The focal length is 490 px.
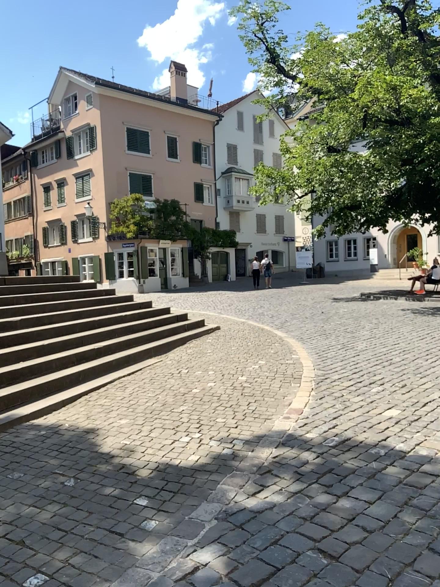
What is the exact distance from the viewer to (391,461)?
355 cm

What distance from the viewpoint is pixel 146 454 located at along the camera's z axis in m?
3.87

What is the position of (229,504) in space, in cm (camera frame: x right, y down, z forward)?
(5, 133, 306)

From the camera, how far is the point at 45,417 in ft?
15.4

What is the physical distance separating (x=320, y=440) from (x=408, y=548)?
5.06 feet

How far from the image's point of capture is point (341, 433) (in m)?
4.18

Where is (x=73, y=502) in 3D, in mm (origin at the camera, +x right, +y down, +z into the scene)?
(-938, 1337, 3117)

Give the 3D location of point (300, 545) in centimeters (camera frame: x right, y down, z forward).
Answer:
(42, 133, 258)

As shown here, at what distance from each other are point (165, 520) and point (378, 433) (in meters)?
2.09

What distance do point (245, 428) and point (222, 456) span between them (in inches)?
24.2

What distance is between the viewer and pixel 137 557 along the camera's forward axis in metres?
2.55

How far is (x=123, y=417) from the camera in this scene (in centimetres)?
468

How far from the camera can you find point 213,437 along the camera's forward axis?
4.19 meters

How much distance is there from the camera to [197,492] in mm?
3223

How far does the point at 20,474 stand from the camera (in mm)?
3508
